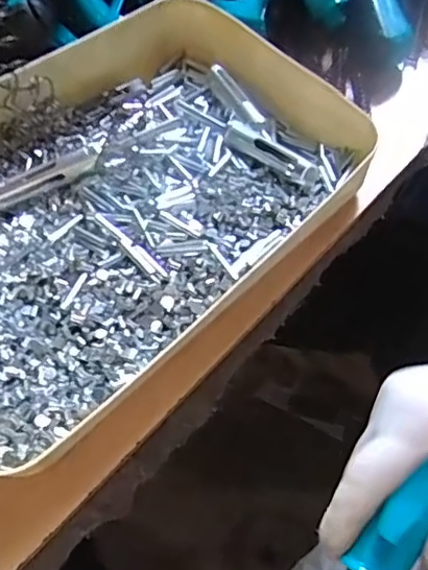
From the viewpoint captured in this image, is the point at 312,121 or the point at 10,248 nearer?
the point at 10,248

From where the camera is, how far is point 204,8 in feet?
1.540

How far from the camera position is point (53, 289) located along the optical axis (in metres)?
0.356

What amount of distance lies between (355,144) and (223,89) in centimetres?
11.3

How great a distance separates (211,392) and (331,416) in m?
0.608

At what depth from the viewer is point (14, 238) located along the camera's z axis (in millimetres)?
381

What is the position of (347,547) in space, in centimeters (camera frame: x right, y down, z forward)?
(6.5, 12.8, 27.3)

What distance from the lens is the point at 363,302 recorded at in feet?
2.213

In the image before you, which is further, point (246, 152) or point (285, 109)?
point (285, 109)

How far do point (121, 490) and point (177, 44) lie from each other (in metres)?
0.352

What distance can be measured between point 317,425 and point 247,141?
613 mm

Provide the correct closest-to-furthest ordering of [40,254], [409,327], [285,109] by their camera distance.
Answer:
[40,254], [285,109], [409,327]

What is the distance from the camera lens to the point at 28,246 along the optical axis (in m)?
0.374

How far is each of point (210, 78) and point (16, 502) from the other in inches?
12.97

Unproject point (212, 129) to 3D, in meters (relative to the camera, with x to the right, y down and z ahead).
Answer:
(0.001, -0.113, 0.439)

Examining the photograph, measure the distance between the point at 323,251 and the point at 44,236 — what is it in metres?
0.183

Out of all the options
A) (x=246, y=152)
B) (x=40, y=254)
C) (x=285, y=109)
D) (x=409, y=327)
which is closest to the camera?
(x=40, y=254)

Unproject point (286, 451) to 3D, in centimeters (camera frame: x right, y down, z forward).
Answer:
(11.3, 25.6, 87.7)

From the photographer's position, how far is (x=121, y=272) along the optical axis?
0.351 meters

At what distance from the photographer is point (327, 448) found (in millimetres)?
887

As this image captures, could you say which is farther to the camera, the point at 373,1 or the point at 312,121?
the point at 373,1

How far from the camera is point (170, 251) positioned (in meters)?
0.356

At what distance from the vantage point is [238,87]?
1.476ft
